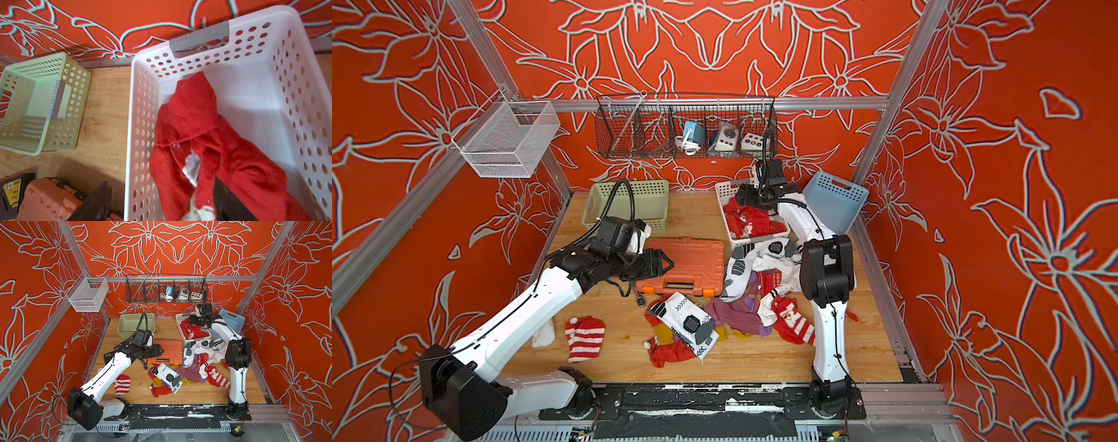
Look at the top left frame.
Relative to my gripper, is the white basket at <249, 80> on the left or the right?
Right
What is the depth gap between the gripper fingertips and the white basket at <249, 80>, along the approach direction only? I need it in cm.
Approx. 16.1 centimeters
